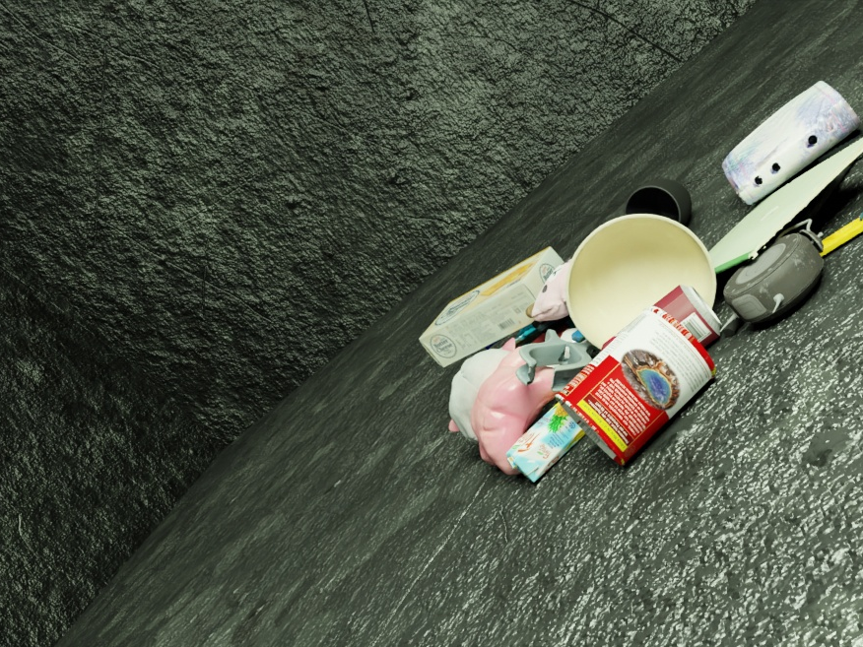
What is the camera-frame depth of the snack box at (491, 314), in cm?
123.8
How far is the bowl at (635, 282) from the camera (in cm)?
93.3
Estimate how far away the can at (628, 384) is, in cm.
79.7
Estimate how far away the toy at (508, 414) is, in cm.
102.7
